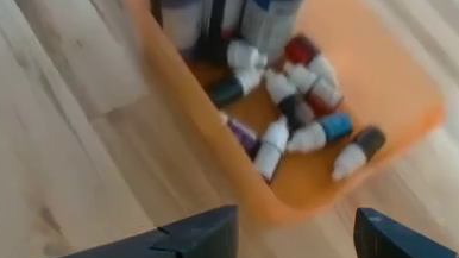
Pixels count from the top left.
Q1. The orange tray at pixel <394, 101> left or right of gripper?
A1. Right.

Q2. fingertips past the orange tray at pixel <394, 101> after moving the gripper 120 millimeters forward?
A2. No.

